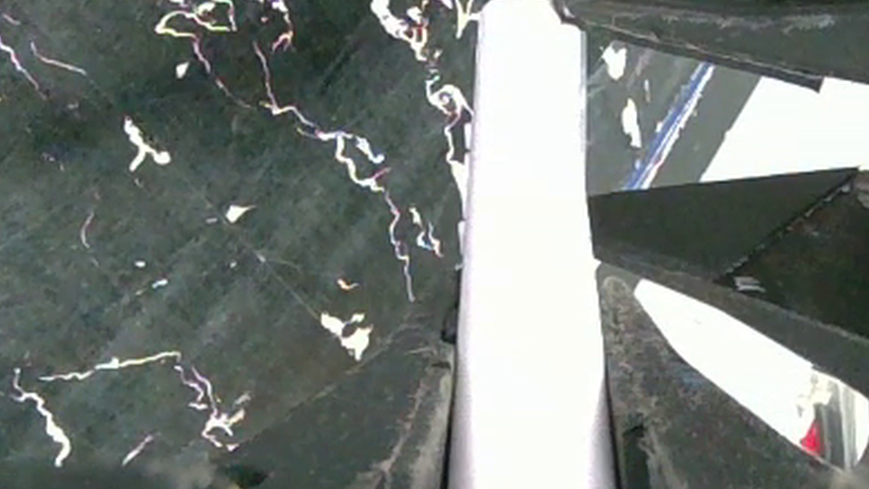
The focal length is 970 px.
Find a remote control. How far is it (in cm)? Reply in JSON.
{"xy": [528, 206], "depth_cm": 12.6}
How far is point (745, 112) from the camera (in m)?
0.523
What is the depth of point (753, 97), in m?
0.529
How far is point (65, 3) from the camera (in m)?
0.196
